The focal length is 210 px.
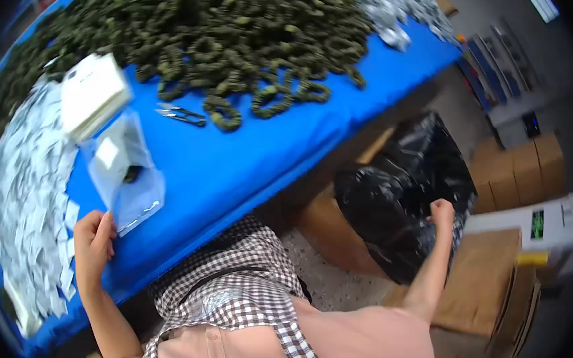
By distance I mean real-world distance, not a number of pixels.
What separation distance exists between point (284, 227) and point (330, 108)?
0.903m

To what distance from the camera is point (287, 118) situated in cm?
35.7

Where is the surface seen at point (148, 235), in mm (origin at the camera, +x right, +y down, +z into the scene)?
(-212, 86, 258)

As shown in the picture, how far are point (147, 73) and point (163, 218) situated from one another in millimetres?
252

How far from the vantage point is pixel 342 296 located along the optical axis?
114.3 cm

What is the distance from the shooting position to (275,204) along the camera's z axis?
3.859ft

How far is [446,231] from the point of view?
1.176 ft

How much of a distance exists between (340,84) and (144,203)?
439 millimetres

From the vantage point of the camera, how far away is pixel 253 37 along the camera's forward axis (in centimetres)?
32.2

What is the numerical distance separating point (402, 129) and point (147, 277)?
81.1 cm

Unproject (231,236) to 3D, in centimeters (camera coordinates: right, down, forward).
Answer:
(-13.8, 14.2, 49.2)

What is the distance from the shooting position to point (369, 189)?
1.444 ft

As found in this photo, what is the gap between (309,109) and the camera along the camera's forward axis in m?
0.376

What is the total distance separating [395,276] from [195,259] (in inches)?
23.82

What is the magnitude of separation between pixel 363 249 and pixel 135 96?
734mm

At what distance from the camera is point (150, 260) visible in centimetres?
26.4

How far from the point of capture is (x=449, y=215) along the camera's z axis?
1.261ft

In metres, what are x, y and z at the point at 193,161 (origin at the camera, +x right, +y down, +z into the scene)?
(-0.140, -0.026, 0.291)
